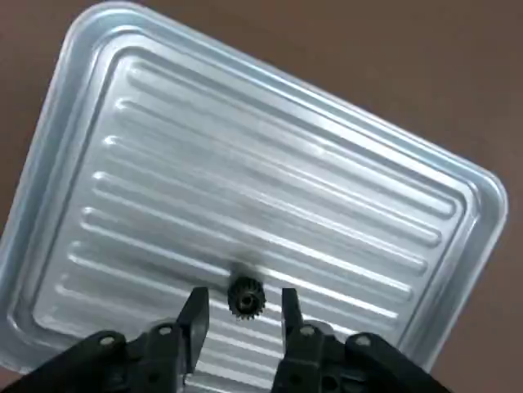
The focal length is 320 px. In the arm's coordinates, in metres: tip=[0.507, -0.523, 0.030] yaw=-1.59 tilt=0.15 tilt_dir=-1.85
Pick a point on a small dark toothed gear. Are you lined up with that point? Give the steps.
Small dark toothed gear: pixel (246, 295)
Where the gripper would land: (242, 285)
Gap right in the picture: about 0.001 m
Gap up in the picture: about -0.005 m
Picture right, in the arm's axes = (cos(yaw), sin(yaw)) = (cos(-1.59), sin(-1.59)) = (-0.019, -1.000)
Picture up, in the arm's axes = (-sin(yaw), cos(yaw)) = (1.000, -0.019)
Move = gap right * picture right + gap up * picture up = 0.001 * (-0.019, -1.000) + (-0.005) * (1.000, -0.019) = (-0.005, -0.001) m
Goal = tip + move = (0.507, -0.523) + (-0.005, -0.001) = (0.502, -0.524) m
Distance to move = sqrt((-0.005)^2 + (-0.001)^2) = 0.005 m
Lined up (within 0.02 m)? 0.005 < 0.02, so yes
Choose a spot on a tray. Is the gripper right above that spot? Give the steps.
Tray: pixel (185, 163)
Where the gripper would land: (242, 285)
Gap right in the picture: about -0.029 m
Gap up in the picture: about 0.067 m
Picture right, in the arm's axes = (cos(yaw), sin(yaw)) = (cos(-1.59), sin(-1.59)) = (-0.019, -1.000)
Picture up, in the arm's axes = (-sin(yaw), cos(yaw)) = (1.000, -0.019)
Move = gap right * picture right + gap up * picture up = -0.029 * (-0.019, -1.000) + 0.067 * (1.000, -0.019) = (0.068, 0.028) m
Goal = tip + move = (0.507, -0.523) + (0.068, 0.028) = (0.575, -0.495) m
Distance to move = sqrt(0.068^2 + 0.028^2) = 0.074 m
Lined up (within 0.02 m)? 0.074 >= 0.02, so no
